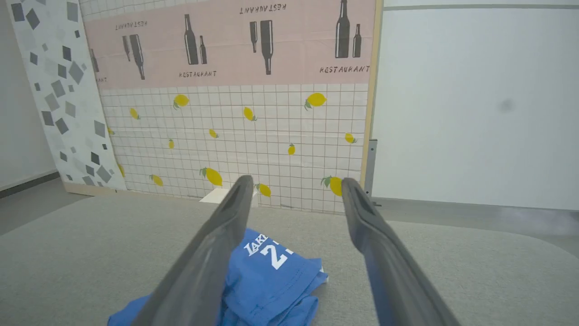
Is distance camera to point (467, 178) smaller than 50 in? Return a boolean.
true
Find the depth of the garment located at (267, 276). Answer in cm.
23.2 cm
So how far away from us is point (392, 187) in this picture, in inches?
41.2 in
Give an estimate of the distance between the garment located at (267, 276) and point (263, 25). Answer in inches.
33.5 in
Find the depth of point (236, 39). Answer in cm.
84.7 cm
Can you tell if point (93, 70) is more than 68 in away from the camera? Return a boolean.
false
